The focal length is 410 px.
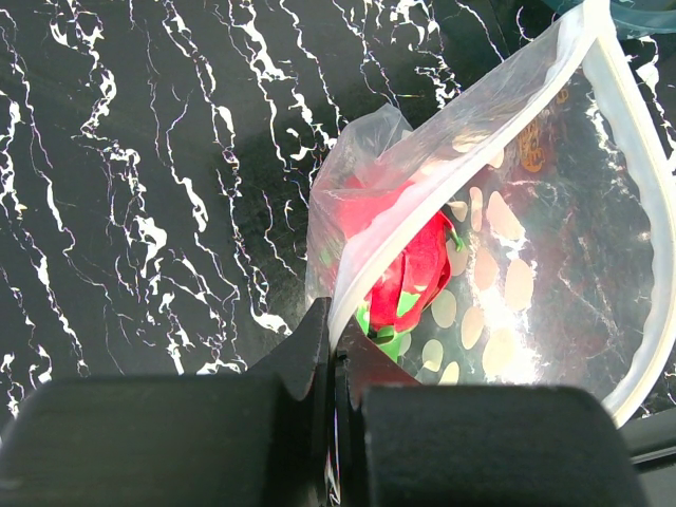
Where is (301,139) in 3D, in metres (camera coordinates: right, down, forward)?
(-0.033, -0.103, 0.362)

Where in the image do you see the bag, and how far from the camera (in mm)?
(496, 211), 330 mm

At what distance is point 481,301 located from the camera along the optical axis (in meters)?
0.331

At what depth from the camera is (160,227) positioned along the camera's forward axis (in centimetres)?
38.6

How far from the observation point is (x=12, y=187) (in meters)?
0.411

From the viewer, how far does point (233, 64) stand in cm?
37.0

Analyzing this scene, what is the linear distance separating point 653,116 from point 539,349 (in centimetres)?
20.2

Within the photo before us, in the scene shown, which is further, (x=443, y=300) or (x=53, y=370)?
(x=53, y=370)

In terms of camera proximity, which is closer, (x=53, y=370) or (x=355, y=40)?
(x=355, y=40)

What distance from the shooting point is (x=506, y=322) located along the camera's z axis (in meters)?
0.330

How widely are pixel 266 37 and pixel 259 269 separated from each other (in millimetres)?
208

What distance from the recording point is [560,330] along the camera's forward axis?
0.323 meters

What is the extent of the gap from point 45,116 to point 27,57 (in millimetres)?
62

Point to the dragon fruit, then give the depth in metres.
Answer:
[417,269], 0.264 metres

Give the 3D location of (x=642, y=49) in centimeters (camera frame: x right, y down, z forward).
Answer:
(23.6, -16.2, 31.8)

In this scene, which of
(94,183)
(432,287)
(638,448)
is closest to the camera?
(432,287)

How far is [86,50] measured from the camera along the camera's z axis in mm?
394

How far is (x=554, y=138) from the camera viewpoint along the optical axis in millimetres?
325

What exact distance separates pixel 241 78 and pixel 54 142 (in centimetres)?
20.1
